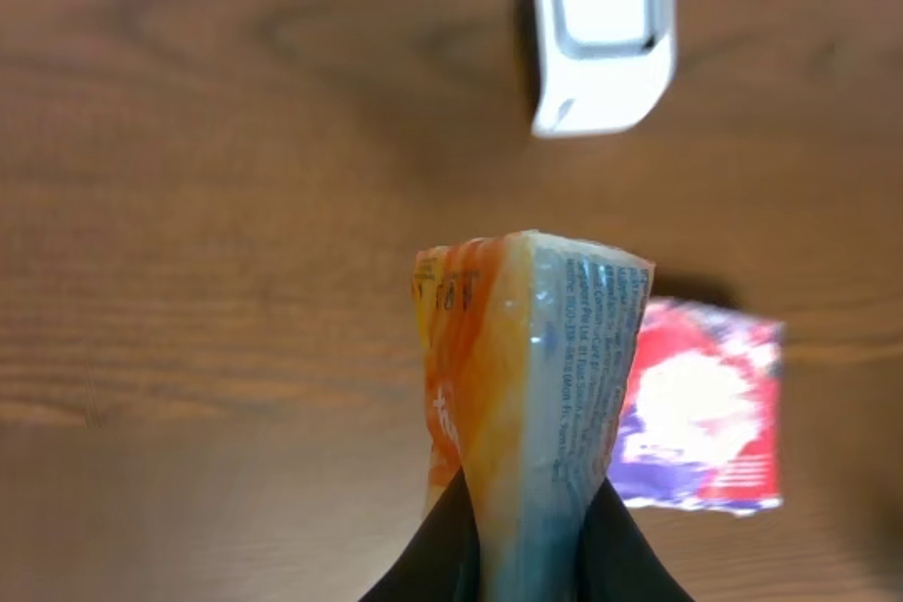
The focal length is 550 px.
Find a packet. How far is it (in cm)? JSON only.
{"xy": [693, 462], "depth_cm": 32.8}
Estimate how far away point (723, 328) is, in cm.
34.8
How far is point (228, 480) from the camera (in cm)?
32.3
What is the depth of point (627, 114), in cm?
38.8
